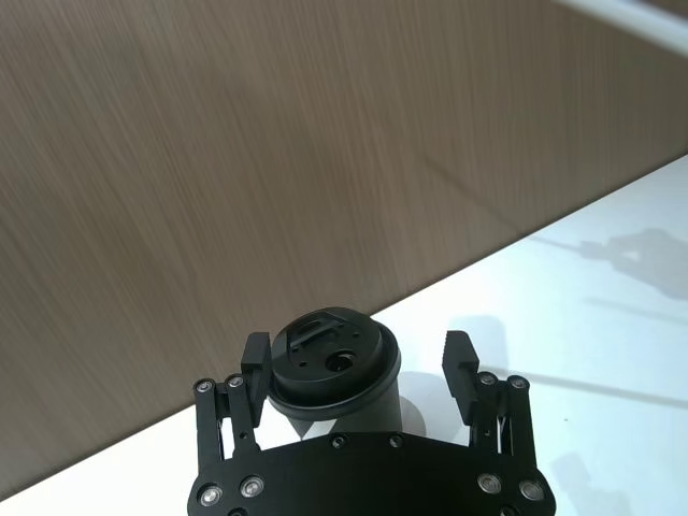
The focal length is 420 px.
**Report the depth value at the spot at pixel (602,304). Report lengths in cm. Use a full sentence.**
The distance between the lens and the spot at pixel (602,304) is 40 centimeters.

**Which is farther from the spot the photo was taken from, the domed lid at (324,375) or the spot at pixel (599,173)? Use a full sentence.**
Between the domed lid at (324,375) and the spot at pixel (599,173), the more distant from the lens is the spot at pixel (599,173).

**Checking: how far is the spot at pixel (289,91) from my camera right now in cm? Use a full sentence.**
In this image, the depth of the spot at pixel (289,91) is roughly 38 centimeters.

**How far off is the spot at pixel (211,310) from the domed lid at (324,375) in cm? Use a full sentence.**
Taking depth into account, the domed lid at (324,375) and the spot at pixel (211,310) are 20 centimeters apart.

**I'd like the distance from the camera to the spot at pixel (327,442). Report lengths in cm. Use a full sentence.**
The image puts the spot at pixel (327,442) at a depth of 13 centimeters.

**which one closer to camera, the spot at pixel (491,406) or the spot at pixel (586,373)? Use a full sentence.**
Of the spot at pixel (491,406) and the spot at pixel (586,373), the shallower in depth is the spot at pixel (491,406).

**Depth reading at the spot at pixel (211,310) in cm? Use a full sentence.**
The image puts the spot at pixel (211,310) at a depth of 40 centimeters.

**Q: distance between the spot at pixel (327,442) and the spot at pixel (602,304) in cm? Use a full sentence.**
The 3D distance between the spot at pixel (327,442) and the spot at pixel (602,304) comes to 36 centimeters.

